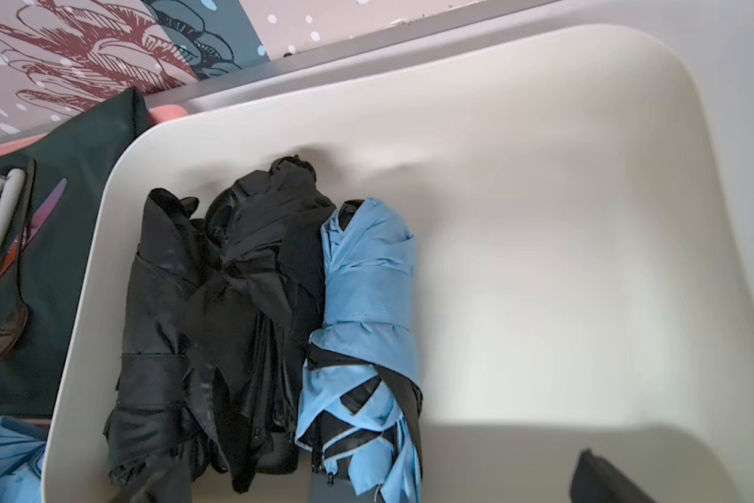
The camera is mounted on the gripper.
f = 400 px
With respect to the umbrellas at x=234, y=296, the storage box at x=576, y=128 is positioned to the right in the frame.
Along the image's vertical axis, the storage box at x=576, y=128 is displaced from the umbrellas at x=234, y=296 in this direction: up.
